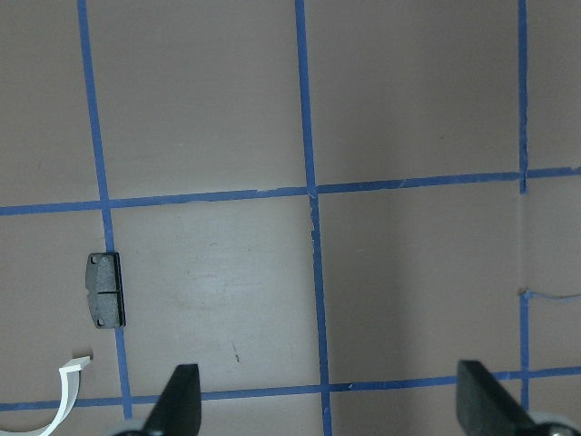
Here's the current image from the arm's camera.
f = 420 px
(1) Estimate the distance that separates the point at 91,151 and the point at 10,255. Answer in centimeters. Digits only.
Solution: 15.9
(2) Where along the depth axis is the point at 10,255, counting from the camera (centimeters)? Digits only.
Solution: 49.4
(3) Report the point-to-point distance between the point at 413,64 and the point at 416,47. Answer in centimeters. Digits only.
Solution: 1.9
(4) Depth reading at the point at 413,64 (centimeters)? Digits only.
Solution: 46.9
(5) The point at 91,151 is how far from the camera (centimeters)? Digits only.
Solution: 48.0
